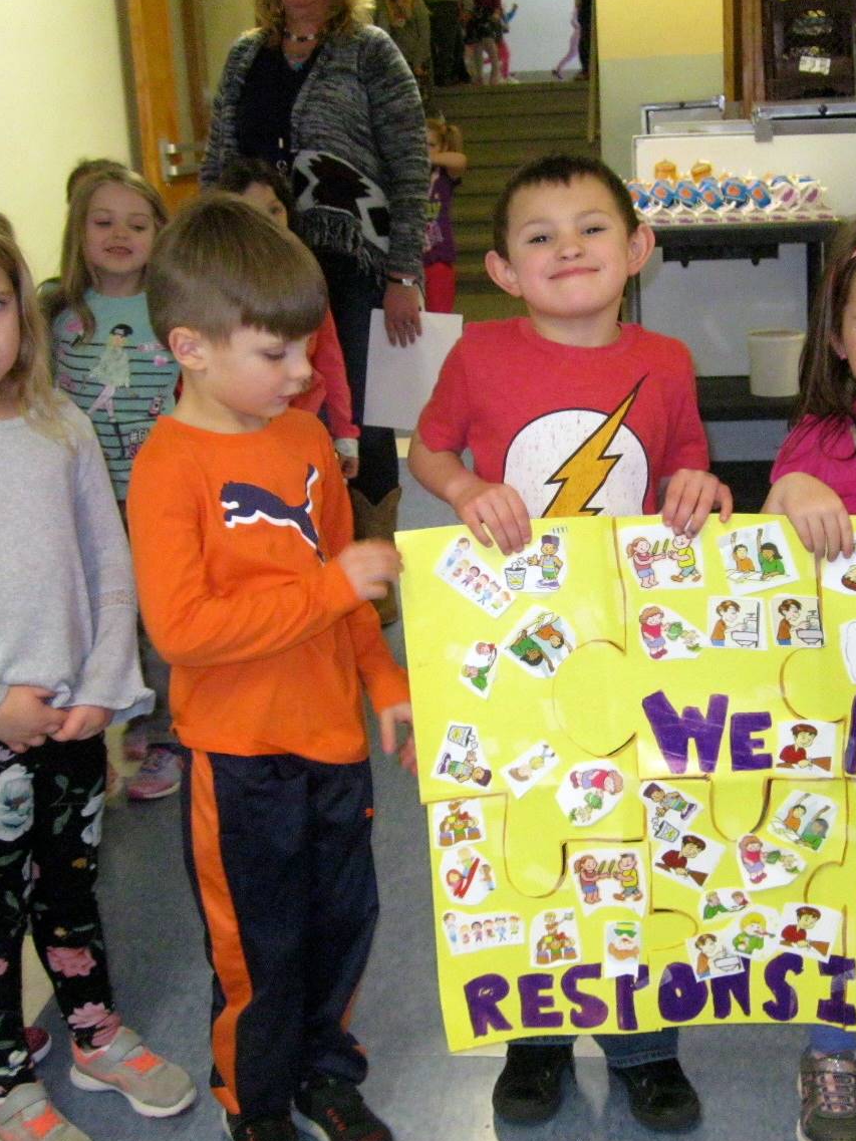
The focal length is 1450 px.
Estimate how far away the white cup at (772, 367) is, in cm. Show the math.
Edge pixels: (777, 329), (777, 397)
True size ≈ 19.0 cm
Size in the image = 397 − 329 = 68 px
Distance from the camera = focal length × true size ÷ size in the image = 1450 × 19.0 ÷ 68 = 405.1 cm
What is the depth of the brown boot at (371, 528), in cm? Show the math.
Edge pixels: (384, 496), (387, 626)
True size ≈ 33.3 cm
Size in the image = √((387 − 384)² + (626 − 496)²) = 130 px
Distance from the camera = focal length × true size ÷ size in the image = 1450 × 33.3 ÷ 130 = 371.4 cm
